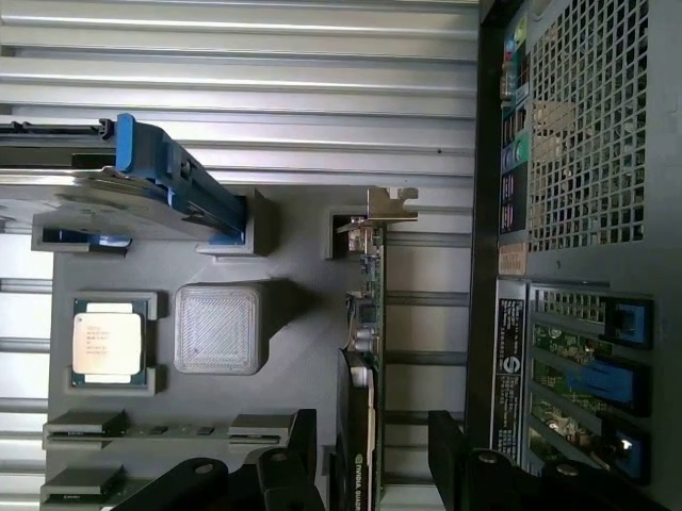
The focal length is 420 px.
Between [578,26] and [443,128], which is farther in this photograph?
[443,128]

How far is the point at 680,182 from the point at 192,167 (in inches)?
6.22

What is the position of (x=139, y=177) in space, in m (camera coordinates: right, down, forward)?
(-0.058, -0.024, 0.121)

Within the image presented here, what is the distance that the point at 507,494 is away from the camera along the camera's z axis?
9.0cm

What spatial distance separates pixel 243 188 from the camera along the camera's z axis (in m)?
0.238

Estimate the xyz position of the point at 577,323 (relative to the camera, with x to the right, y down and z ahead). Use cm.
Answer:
(11.9, 3.1, 20.9)

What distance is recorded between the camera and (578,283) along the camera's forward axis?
0.171 metres

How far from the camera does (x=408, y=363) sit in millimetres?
279

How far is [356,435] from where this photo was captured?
0.196 m

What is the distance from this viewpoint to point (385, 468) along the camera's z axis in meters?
0.276

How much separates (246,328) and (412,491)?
0.688 feet

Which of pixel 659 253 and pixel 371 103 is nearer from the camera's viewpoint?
pixel 659 253

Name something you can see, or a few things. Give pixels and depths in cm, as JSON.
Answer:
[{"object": "grey parts tray", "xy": [299, 352], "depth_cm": 27.2}, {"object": "processor chip", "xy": [106, 345], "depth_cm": 25.6}, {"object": "gpu", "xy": [363, 352], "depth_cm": 20.7}]

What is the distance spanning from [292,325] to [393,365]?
72mm

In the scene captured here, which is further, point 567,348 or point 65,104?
point 65,104

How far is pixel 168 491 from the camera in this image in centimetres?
8.7

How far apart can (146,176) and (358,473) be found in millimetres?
160

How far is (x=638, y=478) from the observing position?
12.8 cm
